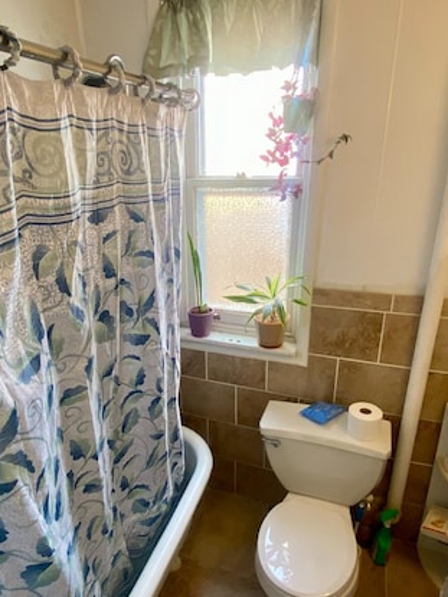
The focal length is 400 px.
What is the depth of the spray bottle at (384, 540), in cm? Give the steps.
Opposite edges: (391, 508), (377, 565)
Real size ≈ 24.1 cm
Size in pixels = √((391 - 377)² + (565 - 508)²) = 59 px
Depth = focal length × real size / size in pixels = 400 × 24.1 / 59 = 163.4 cm
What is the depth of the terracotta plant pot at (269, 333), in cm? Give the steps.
Opposite edges: (270, 320), (270, 349)
Real size ≈ 12.0 cm
Size in pixels = 349 - 320 = 29 px
Depth = focal length × real size / size in pixels = 400 × 12.0 / 29 = 165.5 cm
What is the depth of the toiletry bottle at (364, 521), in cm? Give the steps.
Opposite edges: (369, 494), (361, 547)
Real size ≈ 23.0 cm
Size in pixels = √((369 - 361)² + (547 - 494)²) = 54 px
Depth = focal length × real size / size in pixels = 400 × 23.0 / 54 = 170.4 cm
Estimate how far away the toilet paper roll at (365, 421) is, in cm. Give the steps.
Opposite edges: (365, 402), (365, 441)
Real size ≈ 14.0 cm
Size in pixels = 441 - 402 = 39 px
Depth = focal length × real size / size in pixels = 400 × 14.0 / 39 = 143.6 cm
